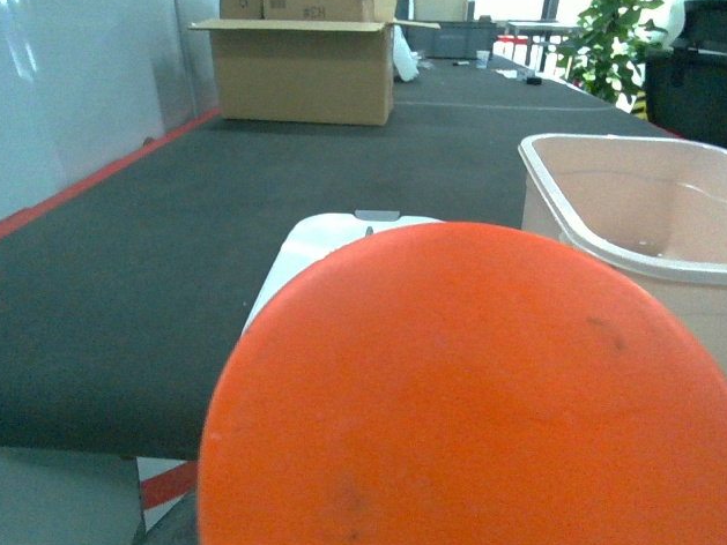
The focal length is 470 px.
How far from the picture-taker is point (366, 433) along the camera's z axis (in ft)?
0.200

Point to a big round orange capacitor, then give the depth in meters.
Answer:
[465,400], 0.062 meters

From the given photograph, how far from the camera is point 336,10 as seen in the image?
1164 millimetres

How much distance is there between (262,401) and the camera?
0.065 meters

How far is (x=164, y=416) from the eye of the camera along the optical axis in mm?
403

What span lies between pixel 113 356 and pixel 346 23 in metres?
0.977

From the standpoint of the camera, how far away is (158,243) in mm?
652

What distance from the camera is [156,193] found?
81.8 cm

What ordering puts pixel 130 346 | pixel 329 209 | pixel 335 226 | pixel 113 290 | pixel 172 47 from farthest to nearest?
pixel 172 47 → pixel 329 209 → pixel 335 226 → pixel 113 290 → pixel 130 346

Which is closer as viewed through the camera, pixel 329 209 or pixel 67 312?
pixel 67 312

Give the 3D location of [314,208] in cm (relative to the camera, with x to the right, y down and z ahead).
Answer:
(-7.9, -10.5, 76.5)

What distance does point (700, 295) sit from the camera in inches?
12.31

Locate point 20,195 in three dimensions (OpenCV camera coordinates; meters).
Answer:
(-0.562, -0.126, 0.772)

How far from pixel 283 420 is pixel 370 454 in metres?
0.013

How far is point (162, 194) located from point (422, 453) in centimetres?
84.7

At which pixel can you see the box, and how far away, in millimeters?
(638, 215), 583 millimeters

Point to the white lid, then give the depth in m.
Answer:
[309,244], 0.614 m

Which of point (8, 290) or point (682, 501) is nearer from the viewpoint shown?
point (682, 501)

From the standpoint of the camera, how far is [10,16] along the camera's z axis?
29.29 inches

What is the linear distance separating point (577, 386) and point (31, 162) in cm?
95.3
